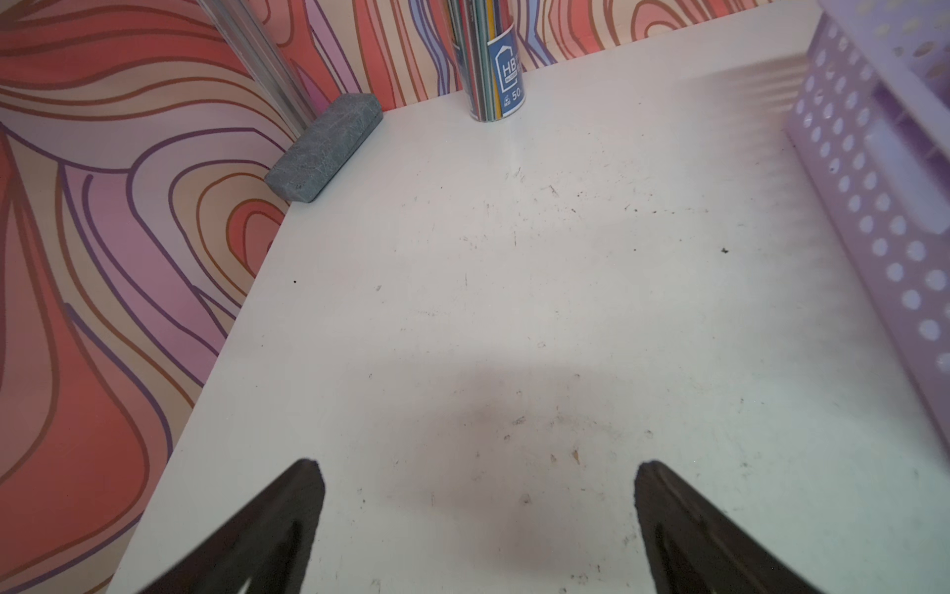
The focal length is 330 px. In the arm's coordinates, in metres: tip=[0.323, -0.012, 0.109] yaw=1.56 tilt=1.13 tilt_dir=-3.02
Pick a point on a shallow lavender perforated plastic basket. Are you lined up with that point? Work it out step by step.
Shallow lavender perforated plastic basket: pixel (869, 118)
Where the gripper would land, going straight down: (527, 515)
Offset right in the picture ~ 0.200 m
Offset up in the picture ~ 0.152 m
Picture right, in the arm's axes = (cos(yaw), sin(yaw)) = (cos(1.56), sin(1.56)) = (0.011, 1.000)
Picture up, in the arm's axes = (-sin(yaw), cos(yaw)) = (-1.000, 0.011)
Move = offset right * picture right + offset up * picture up = 0.200 * (0.011, 1.000) + 0.152 * (-1.000, 0.011) = (-0.150, 0.202) m
Target = tip + move = (0.323, -0.012) + (-0.150, 0.202) = (0.173, 0.190) m
Distance to move = sqrt((-0.150)**2 + 0.202**2) = 0.252 m
Lined up (within 0.02 m)? 0.252 >= 0.02, so no
